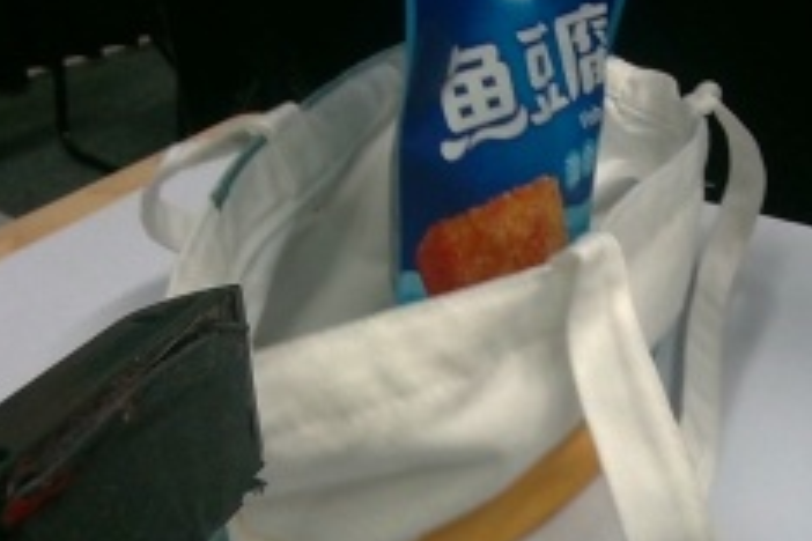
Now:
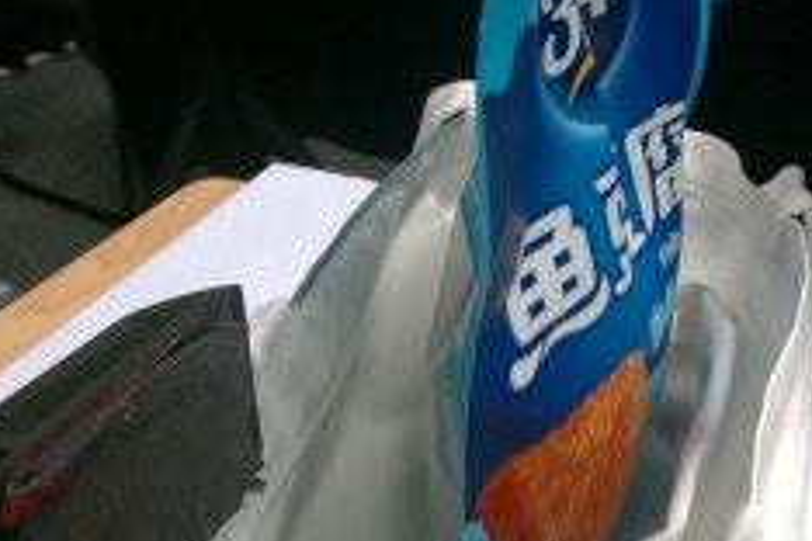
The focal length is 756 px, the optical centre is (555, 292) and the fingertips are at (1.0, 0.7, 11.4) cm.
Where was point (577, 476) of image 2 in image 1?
[498, 261]
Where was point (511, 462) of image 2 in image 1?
[441, 224]
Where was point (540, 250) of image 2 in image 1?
[471, 71]
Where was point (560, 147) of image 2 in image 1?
[489, 0]
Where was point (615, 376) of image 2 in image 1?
[531, 186]
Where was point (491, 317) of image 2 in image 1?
[425, 102]
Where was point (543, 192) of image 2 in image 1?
[473, 29]
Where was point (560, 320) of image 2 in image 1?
[485, 126]
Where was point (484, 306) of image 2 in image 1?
[416, 90]
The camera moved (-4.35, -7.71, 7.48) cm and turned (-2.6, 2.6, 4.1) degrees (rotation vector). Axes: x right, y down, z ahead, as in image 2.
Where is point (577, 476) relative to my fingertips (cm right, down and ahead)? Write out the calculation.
Match in image 1: (498, 261)
Lens distortion: small
Without the rotation = (498, 261) rotated by (2.6, -2.6, -4.1) degrees = (460, 232)
Disparity in y = 232 - 476 = -244 px
Pixels from centre = 232 - 292 = -60 px
Depth = (focal length * move down - pixels from centre * move ahead) / disparity = (756 * (-7.71) - (-60) * 7.48) / (-244) = (-5828.76 - (-448.8)) / (-244) = -5379.96 / (-244) = 22.0 cm
Right of the camera = (x - centre x) * depth / focal length = (577 - 555) * 22.0 / 756 = 0.6 cm
Down from the camera = (y - centre y) * depth / focal length = (476 - 292) * 22.0 / 756 = 5.4 cm
Offset = (right, down, depth) - fingertips = (0.6, 5.4, 22.0) - (1.0, 0.7, 11.4) = (-0.4, 4.7, 10.6) cm
Is that point where the fingertips would close? no
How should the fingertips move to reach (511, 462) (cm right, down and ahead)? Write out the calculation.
Match in image 1: (441, 224)
Lens distortion: small
Without the rotation = (441, 224) rotated by (2.6, -2.6, -4.1) degrees = (399, 198)
Disparity in y = 198 - 462 = -264 px
Pixels from centre = 198 - 292 = -94 px
Depth = (focal length * move down - pixels from centre * move ahead) / disparity = (756 * (-7.71) - (-94) * 7.48) / (-264) = (-5828.76 - (-703.12)) / (-264) = -5125.64 / (-264) = 19.4 cm
Right of the camera = (x - centre x) * depth / focal length = (511 - 555) * 19.4 / 756 = -1.1 cm
Down from the camera = (y - centre y) * depth / focal length = (462 - 292) * 19.4 / 756 = 4.4 cm
Offset = (right, down, depth) - fingertips = (-1.1, 4.4, 19.4) - (1.0, 0.7, 11.4) = (-2.1, 3.7, 8.0) cm
Is that point where the fingertips would close? no
